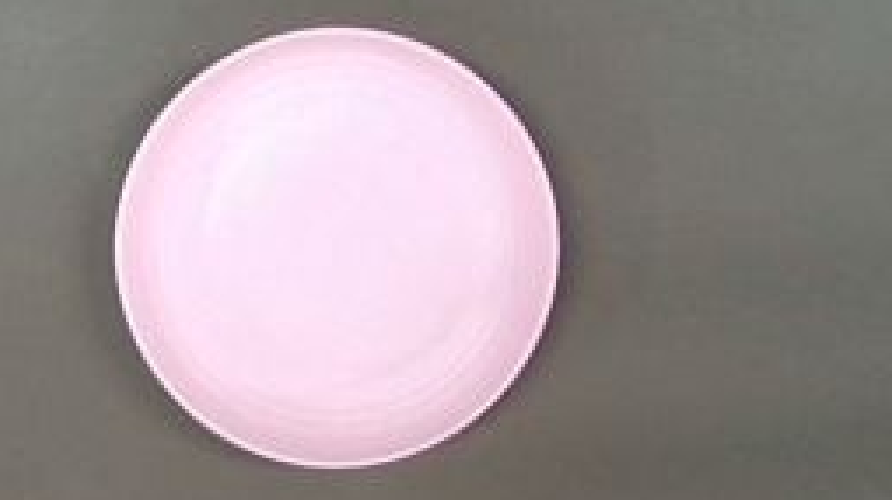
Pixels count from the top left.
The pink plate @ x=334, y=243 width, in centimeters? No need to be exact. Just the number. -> 20
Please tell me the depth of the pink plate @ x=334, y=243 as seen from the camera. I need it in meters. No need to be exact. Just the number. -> 0.63
